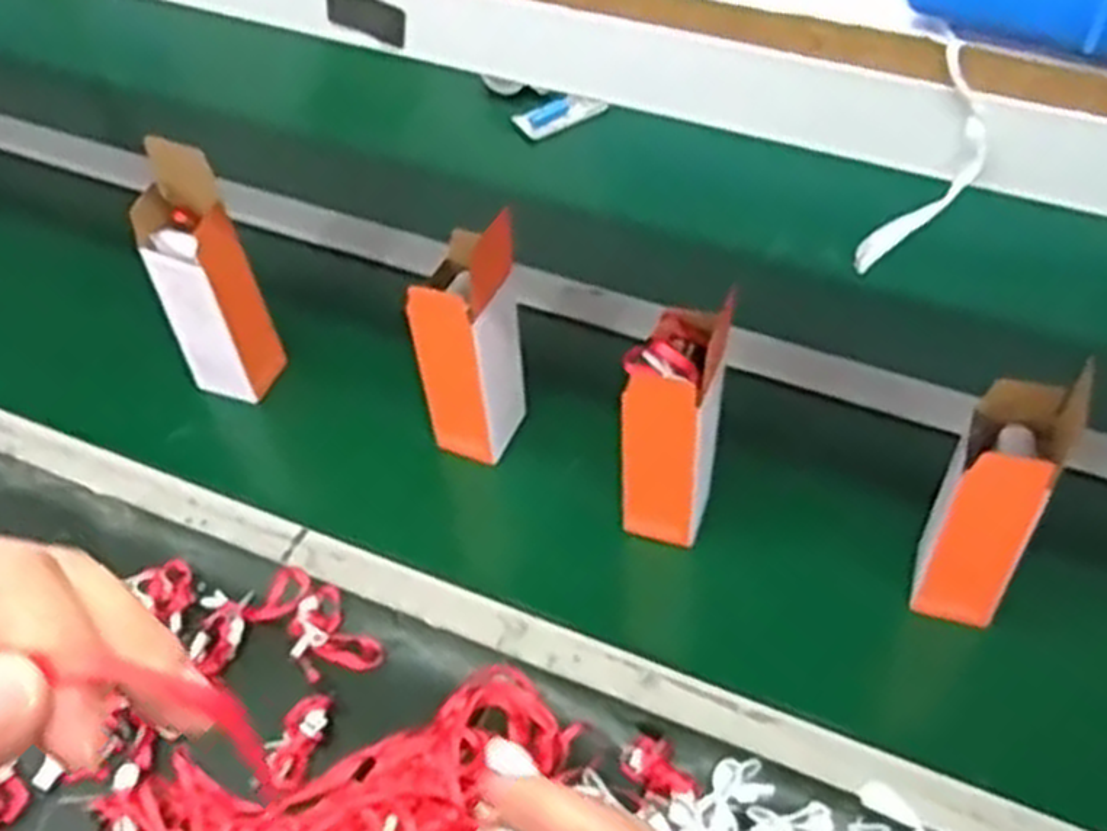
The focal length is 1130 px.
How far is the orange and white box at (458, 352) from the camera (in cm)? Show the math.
Edge pixels: (457, 229), (474, 461)
Actual size ~ 18.6 cm
Size in pixels = sqrt((474 - 457)**2 + (461 - 229)**2) = 233 px
Depth = focal length * actual size / size in pixels = 1130 * 18.6 / 233 = 90.2 cm
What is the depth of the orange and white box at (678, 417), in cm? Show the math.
Edge pixels: (683, 308), (651, 540)
Actual size ~ 17.4 cm
Size in pixels = sqrt((683 - 651)**2 + (540 - 308)**2) = 234 px
Depth = focal length * actual size / size in pixels = 1130 * 17.4 / 234 = 84.0 cm
